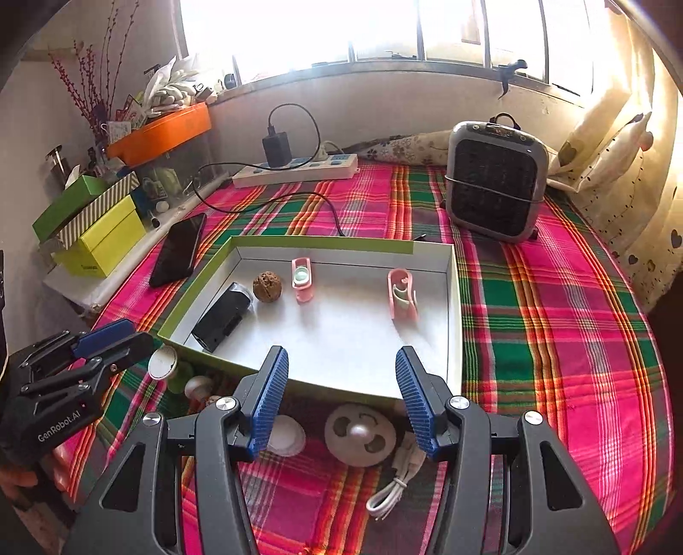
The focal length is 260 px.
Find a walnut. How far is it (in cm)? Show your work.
Position in the image: (267, 287)
Edge pixels: (267, 271), (267, 303)
Apparent span = 303 − 271 = 32 px
Physical span ≈ 3.0 cm
Depth = focal length × physical span ÷ apparent span = 260 × 3.0 ÷ 32 = 24.4 cm
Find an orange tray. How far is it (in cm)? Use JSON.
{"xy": [162, 132], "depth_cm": 37.5}
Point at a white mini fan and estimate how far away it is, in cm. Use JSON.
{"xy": [360, 434], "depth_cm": 13.5}
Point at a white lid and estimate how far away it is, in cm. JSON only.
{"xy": [163, 363], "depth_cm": 17.5}
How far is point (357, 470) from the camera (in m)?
0.137
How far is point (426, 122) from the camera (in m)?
0.436
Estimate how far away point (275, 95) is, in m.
0.461
